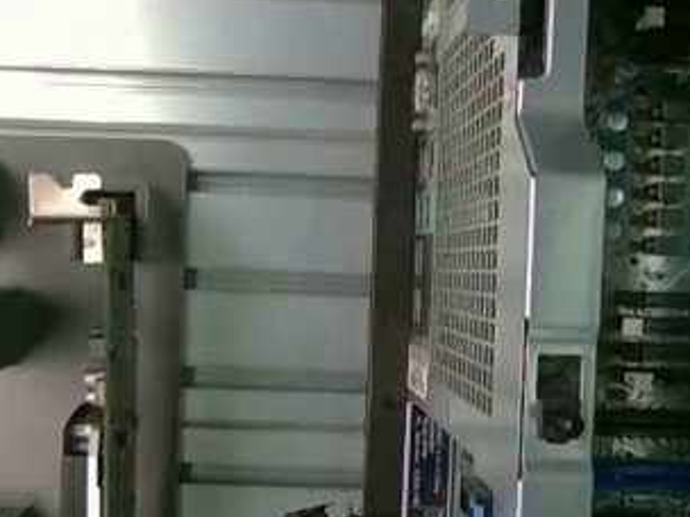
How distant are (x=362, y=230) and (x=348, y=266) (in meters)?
0.02

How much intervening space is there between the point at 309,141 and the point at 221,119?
0.04 m

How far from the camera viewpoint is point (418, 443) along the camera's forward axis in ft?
1.15

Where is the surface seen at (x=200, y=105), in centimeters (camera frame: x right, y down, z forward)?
(-5.8, -6.2, 36.0)

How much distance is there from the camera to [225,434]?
0.36 m

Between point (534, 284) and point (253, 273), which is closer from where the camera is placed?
point (534, 284)

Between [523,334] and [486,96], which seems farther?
[486,96]

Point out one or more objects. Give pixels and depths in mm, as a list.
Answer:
- gpu [112, 407]: 284 mm

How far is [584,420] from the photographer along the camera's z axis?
202mm

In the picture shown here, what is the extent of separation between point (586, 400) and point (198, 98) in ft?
0.71

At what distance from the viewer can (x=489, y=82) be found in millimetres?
242

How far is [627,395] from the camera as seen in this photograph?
351mm

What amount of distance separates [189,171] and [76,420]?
0.12m

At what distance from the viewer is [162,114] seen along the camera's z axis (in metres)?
0.36

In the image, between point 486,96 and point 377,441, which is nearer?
point 486,96

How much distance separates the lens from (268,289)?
1.188ft

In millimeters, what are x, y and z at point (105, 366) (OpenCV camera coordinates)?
(-74, 34, 273)

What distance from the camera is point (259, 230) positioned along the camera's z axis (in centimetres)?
36.2
